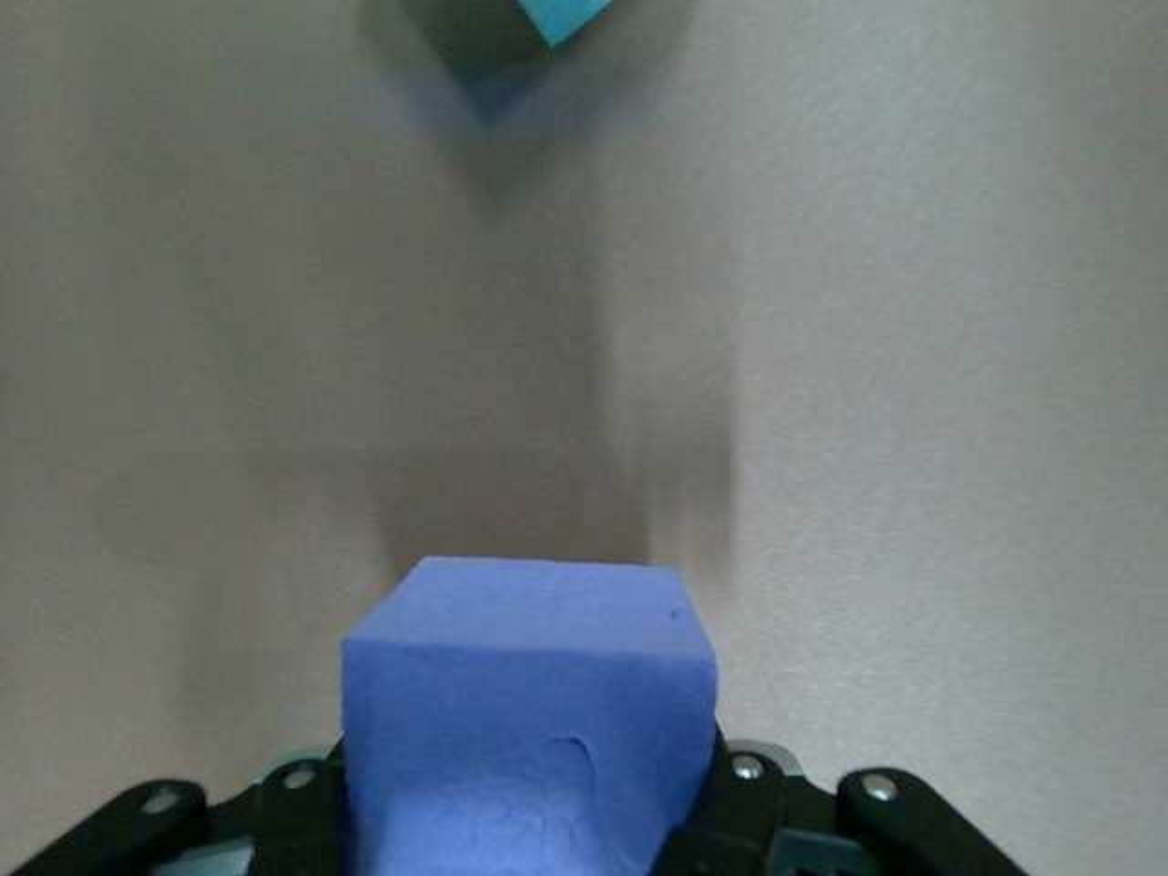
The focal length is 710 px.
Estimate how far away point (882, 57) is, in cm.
17.2
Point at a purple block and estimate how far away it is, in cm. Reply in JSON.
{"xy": [530, 701], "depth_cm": 10.5}
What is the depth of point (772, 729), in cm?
18.9
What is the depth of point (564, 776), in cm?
10.6
